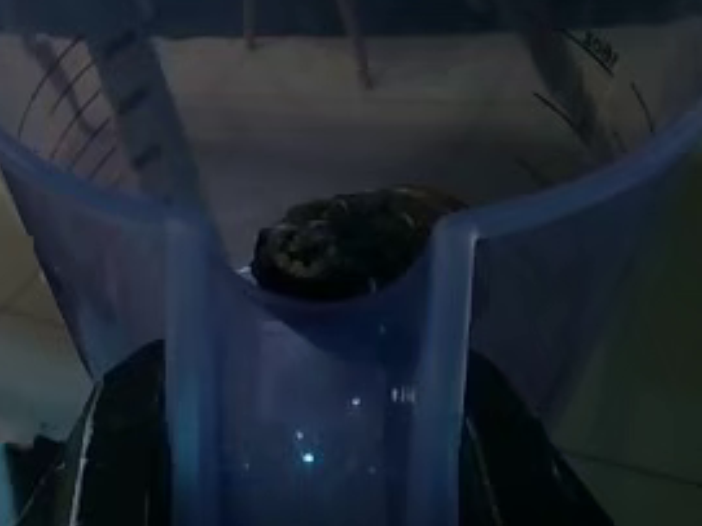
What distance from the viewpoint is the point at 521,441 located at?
78 mm

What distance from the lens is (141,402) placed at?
0.250 ft

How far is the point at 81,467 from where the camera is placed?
72 millimetres

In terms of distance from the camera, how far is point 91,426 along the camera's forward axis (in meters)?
0.075

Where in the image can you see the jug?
[343,273]
